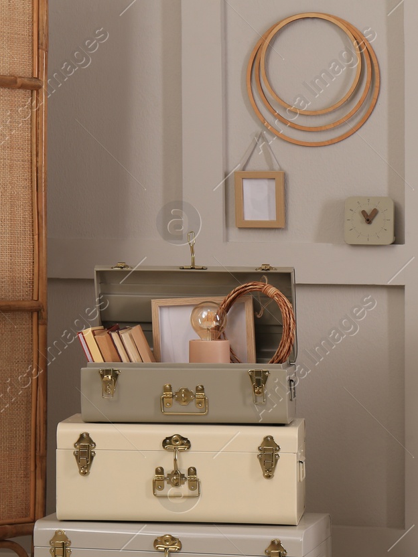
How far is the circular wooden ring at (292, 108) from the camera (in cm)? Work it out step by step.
Edges: (310, 12), (310, 114)
Actual size ≈ 29.3 cm
Size in pixels = 114 - 12 = 102 px
Focal length ≈ 940 px
Distance from the camera = focal length · actual size / size in pixels = 940 · 29.3 / 102 = 270.0 cm
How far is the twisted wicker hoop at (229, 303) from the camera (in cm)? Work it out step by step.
Edges: (222, 300), (295, 339)
Actual size ≈ 20.0 cm
Size in pixels = √((295 - 222)² + (339 - 300)²) = 83 px
Distance from the camera = focal length · actual size / size in pixels = 940 · 20.0 / 83 = 226.5 cm
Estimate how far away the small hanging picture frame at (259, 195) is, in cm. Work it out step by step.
Edges: (259, 170), (259, 228)
Actual size ≈ 16.6 cm
Size in pixels = 228 - 170 = 58 px
Distance from the camera = focal length · actual size / size in pixels = 940 · 16.6 / 58 = 269.0 cm
